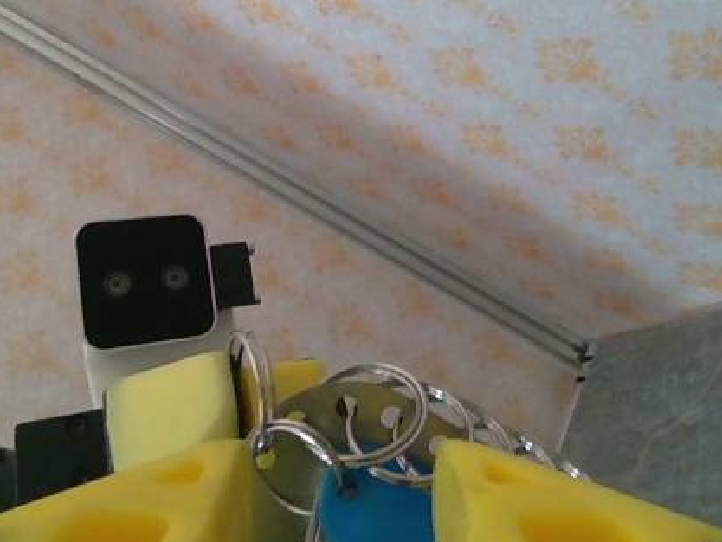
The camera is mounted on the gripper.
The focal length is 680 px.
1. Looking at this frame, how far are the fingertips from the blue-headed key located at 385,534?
about 3.6cm
